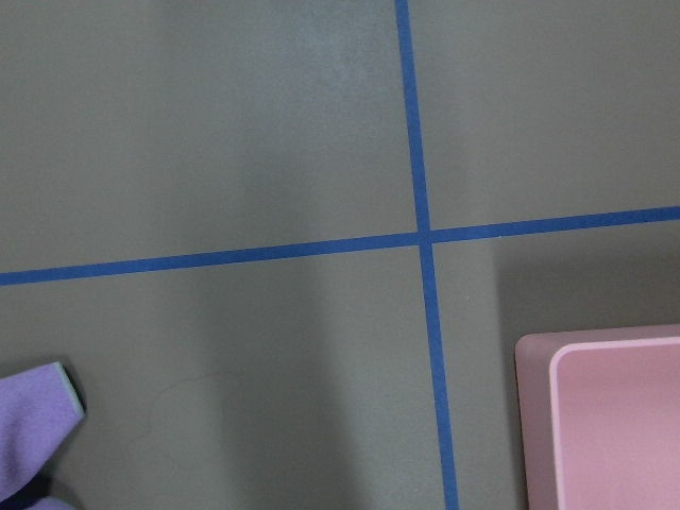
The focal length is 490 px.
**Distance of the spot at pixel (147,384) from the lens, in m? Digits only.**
0.389

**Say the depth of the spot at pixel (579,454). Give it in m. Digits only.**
0.363

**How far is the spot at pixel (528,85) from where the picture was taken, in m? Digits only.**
0.377

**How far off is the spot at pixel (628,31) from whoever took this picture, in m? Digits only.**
0.374

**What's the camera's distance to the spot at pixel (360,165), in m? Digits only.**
0.383

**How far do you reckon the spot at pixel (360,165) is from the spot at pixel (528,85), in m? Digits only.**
0.142

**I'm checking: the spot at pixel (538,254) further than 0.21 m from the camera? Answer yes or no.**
yes

